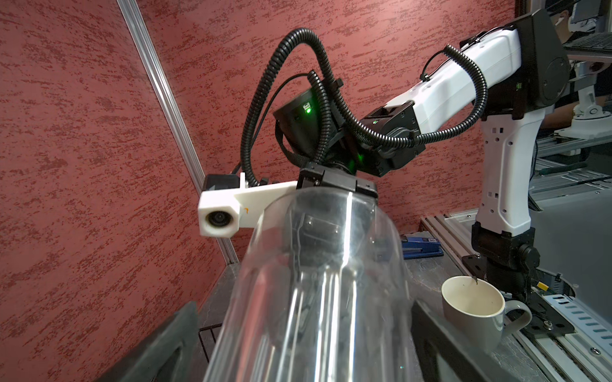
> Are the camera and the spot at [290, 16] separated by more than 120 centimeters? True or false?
false
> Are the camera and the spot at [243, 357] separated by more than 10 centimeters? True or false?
false
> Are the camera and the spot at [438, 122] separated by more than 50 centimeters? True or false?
false
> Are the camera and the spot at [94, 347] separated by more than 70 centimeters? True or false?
false
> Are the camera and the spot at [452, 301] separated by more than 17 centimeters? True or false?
true
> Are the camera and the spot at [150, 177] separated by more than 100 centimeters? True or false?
false
